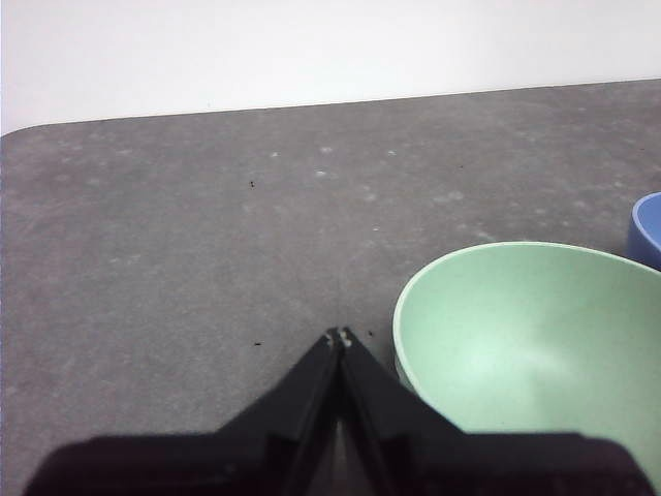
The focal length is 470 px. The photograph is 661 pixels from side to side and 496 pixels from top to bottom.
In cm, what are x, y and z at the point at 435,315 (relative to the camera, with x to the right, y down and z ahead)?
(5.1, 3.5, 24.7)

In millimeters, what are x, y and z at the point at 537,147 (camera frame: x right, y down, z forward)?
(248, -126, 587)

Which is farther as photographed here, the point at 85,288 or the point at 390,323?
the point at 85,288

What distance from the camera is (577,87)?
801 mm

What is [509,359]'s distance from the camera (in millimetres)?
269

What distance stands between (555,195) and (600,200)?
0.04 metres

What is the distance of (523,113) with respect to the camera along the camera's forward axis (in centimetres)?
69.9

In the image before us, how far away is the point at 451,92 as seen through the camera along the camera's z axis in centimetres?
79.5

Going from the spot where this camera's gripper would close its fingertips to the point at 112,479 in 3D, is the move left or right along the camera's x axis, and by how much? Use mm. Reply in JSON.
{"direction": "left", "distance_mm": 26}

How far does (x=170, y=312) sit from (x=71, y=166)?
34.2 centimetres

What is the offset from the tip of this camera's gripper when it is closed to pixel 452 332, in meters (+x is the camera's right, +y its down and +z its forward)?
(0.062, 0.016, 0.135)

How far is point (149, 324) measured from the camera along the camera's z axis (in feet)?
1.07

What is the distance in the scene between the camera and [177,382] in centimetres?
28.3

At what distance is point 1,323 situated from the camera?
332 mm

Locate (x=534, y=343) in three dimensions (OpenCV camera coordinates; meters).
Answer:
(0.112, 0.054, 0.270)

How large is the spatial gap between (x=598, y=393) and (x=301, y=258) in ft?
0.76

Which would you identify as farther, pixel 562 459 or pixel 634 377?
pixel 634 377

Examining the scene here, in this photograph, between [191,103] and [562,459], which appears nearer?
[562,459]

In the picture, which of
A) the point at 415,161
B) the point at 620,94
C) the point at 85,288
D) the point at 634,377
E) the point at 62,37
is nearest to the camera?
the point at 634,377

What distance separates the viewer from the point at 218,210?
470 mm

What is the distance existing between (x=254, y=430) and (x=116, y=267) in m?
0.35

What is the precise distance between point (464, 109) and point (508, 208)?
32.1 cm

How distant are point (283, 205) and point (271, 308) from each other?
0.16 m

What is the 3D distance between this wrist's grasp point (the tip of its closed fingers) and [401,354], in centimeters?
7.4

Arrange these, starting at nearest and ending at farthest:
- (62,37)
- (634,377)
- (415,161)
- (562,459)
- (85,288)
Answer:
(562,459), (634,377), (85,288), (415,161), (62,37)

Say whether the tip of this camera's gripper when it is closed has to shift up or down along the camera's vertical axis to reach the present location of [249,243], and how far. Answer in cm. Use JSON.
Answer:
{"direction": "up", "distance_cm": 3.4}

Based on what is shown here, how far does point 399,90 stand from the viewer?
2.558 feet
